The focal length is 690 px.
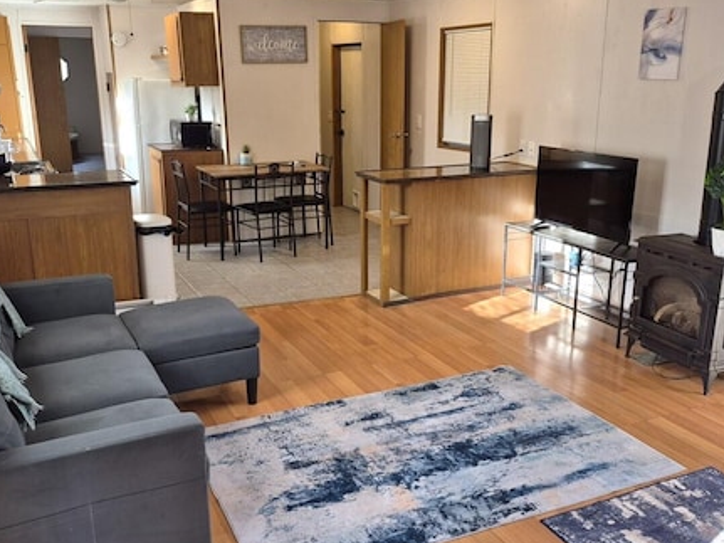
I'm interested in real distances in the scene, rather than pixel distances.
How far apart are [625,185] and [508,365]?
139cm

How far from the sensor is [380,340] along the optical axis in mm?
4554

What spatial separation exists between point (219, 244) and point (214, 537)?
490cm

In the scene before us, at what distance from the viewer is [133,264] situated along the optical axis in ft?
15.7

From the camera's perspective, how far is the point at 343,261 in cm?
646

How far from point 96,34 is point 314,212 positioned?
3691 mm

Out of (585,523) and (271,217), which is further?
(271,217)

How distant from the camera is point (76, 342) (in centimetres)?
324

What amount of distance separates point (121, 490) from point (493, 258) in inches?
155

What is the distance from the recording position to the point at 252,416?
11.6 ft

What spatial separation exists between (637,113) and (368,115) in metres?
3.95

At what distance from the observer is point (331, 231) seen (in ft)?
24.2

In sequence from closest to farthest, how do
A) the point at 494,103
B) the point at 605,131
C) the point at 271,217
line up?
the point at 605,131, the point at 494,103, the point at 271,217

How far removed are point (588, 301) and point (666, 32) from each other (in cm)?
196

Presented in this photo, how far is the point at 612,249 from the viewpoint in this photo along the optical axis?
4.49 metres

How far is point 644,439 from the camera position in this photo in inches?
130

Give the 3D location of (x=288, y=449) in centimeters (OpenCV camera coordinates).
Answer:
(-34, 81, 320)

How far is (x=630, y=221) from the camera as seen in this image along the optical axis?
4.51m

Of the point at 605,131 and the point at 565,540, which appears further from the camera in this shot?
the point at 605,131

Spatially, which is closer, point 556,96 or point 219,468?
point 219,468

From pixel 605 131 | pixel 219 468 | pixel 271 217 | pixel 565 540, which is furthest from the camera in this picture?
pixel 271 217

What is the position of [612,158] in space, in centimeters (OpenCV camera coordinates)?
(163, -73, 445)

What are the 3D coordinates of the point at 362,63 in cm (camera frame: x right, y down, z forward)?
(0, -243, 803)
